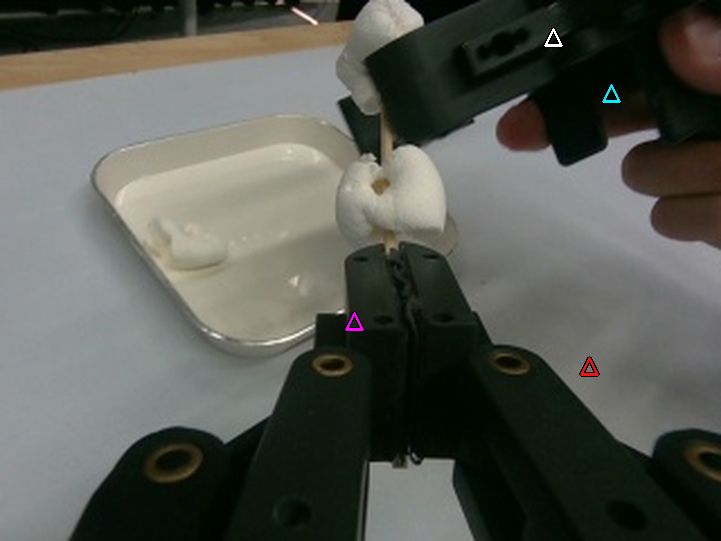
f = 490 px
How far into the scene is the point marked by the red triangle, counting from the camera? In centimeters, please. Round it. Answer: 24 cm
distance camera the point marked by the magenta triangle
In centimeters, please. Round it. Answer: 8 cm
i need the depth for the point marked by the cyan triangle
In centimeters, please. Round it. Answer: 16 cm
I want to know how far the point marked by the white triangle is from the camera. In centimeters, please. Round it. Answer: 11 cm
